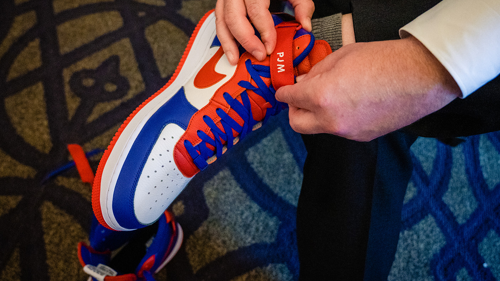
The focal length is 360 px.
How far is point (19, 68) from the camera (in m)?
0.565
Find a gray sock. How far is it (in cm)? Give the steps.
Location: (329, 30)
Edge pixels: (321, 18), (340, 46)
Apparent span = √((340 − 321)² + (46 − 18)²) = 34 px
Real span ≈ 3.5 cm
Depth = focal length × real span / apparent span = 360 × 3.5 / 34 = 37.1 cm
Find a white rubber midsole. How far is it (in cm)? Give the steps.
Location: (145, 114)
Edge pixels: (101, 210), (213, 12)
Apparent span = √((213 − 101)² + (210 − 12)²) = 227 px
Real span ≈ 25.7 cm
Depth = focal length × real span / apparent span = 360 × 25.7 / 227 = 40.8 cm
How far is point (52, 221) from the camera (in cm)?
47.3
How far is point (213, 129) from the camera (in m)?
0.387
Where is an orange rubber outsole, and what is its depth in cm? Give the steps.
Location: (129, 118)
Edge pixels: (93, 211), (213, 9)
Apparent span = √((213 − 93)² + (211 − 9)²) = 235 px
Real span ≈ 25.5 cm
Depth = focal length × real span / apparent span = 360 × 25.5 / 235 = 39.1 cm
